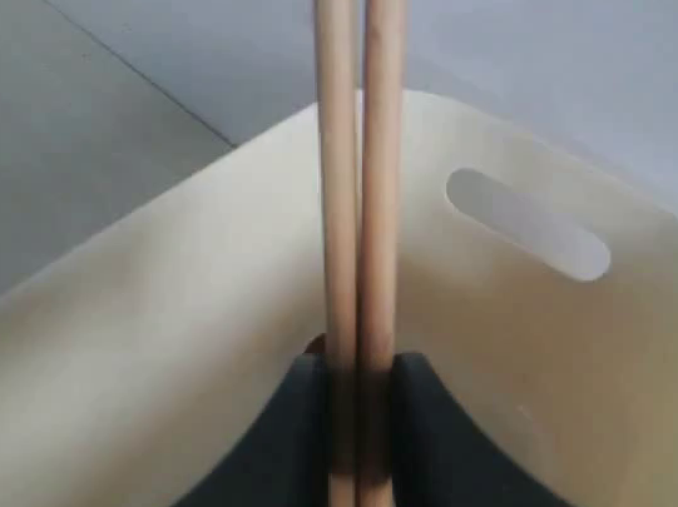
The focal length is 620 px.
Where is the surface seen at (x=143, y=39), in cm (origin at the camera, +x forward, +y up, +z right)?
(46.5, 16.2, -14.7)

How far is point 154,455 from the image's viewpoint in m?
0.28

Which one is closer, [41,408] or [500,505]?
[500,505]

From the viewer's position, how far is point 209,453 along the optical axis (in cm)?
28.8

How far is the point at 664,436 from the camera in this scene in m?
0.23

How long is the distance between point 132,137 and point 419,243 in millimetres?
242

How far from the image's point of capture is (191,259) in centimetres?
23.0

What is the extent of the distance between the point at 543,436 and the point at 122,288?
0.22m

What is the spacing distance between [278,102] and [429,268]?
0.15 metres

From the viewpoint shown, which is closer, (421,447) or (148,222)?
(421,447)

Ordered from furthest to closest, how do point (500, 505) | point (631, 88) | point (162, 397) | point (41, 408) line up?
point (162, 397)
point (631, 88)
point (41, 408)
point (500, 505)

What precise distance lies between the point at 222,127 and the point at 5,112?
15.1 centimetres

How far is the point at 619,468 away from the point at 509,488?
0.684 feet

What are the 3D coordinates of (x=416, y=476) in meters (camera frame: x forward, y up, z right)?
(0.087, -0.031, 0.011)

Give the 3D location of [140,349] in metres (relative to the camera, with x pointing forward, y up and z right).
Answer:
(0.230, -0.035, -0.072)

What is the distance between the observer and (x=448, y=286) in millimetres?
320

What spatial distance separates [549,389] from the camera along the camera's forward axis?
310 millimetres

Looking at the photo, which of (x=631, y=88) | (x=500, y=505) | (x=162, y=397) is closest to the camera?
(x=500, y=505)

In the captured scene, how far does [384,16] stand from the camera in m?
0.09

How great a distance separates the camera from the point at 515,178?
256 mm

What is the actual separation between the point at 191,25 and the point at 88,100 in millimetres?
106

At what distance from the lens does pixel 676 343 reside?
0.24 m

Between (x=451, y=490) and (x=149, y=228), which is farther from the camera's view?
(x=149, y=228)
